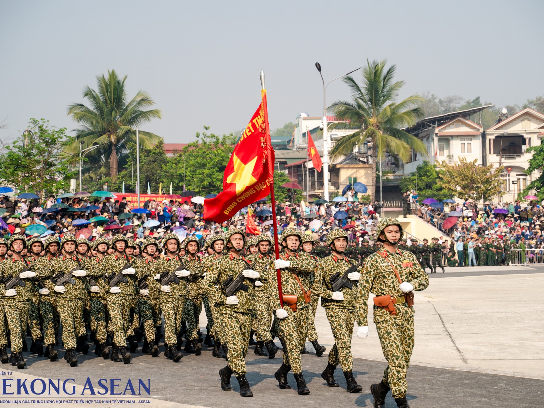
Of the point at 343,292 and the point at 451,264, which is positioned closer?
the point at 343,292

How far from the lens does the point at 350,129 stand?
4760cm

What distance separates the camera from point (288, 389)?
875 cm

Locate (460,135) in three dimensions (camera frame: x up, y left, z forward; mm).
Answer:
(5846, -16043, 60265)

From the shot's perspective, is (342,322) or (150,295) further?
(150,295)

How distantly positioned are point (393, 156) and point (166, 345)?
1479 inches

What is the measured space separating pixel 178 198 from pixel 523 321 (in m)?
26.5

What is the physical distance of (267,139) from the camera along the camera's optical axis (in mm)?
9209

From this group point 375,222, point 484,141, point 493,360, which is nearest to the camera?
point 493,360

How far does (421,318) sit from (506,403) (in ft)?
27.4

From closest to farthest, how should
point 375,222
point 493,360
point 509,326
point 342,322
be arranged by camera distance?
point 342,322
point 493,360
point 509,326
point 375,222

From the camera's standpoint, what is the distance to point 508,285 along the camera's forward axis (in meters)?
23.3

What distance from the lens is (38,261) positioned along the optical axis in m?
12.3

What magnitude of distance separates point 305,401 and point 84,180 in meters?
54.2

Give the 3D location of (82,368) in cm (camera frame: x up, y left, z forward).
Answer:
(-251, 289, 1083)

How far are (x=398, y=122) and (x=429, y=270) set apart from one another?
53.2 feet

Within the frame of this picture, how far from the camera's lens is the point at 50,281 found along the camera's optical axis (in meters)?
11.8

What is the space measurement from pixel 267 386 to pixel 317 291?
1369 millimetres

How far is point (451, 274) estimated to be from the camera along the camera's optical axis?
28861mm

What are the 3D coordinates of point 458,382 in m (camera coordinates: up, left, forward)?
(-2.23, -2.33, 8.84)

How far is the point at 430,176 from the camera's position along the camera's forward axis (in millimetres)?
57022

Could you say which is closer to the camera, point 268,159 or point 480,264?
point 268,159

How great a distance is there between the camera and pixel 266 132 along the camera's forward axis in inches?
363
